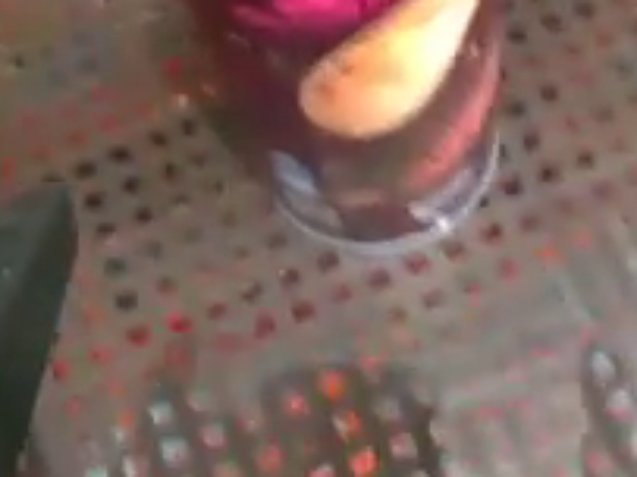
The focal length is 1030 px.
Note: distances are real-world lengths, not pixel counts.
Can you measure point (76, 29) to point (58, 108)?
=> 0.027 m
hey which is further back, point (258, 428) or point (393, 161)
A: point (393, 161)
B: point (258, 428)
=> B
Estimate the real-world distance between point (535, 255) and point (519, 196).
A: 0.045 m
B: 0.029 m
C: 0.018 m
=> C
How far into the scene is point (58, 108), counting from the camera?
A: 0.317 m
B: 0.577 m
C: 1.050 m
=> A
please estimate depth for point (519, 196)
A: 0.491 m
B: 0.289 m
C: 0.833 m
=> B
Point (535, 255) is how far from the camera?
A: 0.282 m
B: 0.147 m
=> A
